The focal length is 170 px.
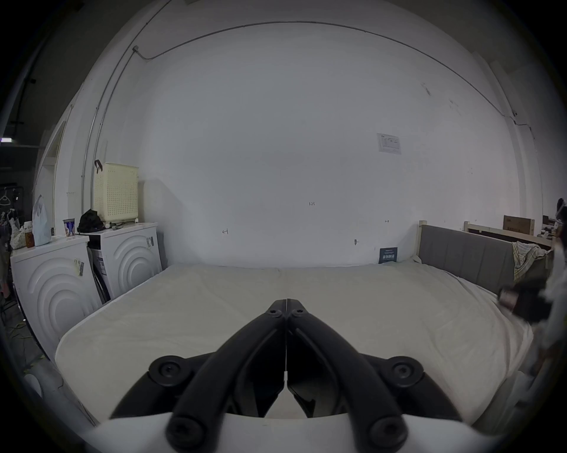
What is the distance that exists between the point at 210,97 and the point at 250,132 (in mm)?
568

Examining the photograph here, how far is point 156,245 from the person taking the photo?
1107 mm

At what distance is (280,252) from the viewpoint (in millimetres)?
1225

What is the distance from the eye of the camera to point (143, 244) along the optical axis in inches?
37.55

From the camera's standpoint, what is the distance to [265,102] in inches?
43.00

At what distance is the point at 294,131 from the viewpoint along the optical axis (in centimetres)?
112.0

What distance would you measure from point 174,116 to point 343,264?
77.76 inches

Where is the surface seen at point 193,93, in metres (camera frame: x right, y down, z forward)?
(-0.835, -1.236, 1.086)

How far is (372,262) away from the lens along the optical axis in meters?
1.213

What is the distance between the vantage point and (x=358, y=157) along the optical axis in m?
1.125

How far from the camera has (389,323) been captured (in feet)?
1.611

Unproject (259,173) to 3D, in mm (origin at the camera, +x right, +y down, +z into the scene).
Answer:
(-174, -388, 1169)

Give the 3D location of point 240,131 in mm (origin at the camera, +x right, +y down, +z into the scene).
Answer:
(-329, -735, 1132)

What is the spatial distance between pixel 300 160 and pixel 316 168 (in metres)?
0.130

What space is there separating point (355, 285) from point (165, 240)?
152.8cm

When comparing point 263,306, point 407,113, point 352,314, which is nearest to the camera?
point 352,314

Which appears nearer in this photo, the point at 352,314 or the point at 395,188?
the point at 352,314

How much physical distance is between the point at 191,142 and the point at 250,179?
640mm

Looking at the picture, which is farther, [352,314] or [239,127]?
[239,127]

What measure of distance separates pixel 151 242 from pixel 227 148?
94.6 cm

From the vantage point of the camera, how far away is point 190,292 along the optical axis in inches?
29.23

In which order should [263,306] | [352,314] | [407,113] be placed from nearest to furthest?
[352,314] → [263,306] → [407,113]
